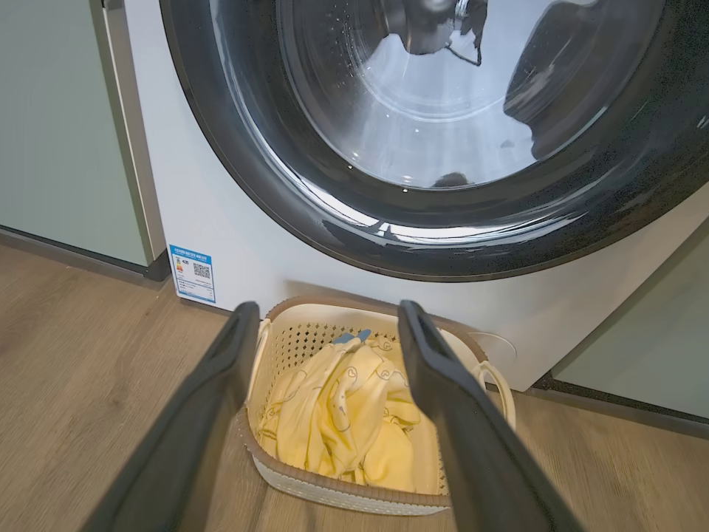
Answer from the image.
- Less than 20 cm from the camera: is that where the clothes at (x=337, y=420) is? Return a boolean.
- false
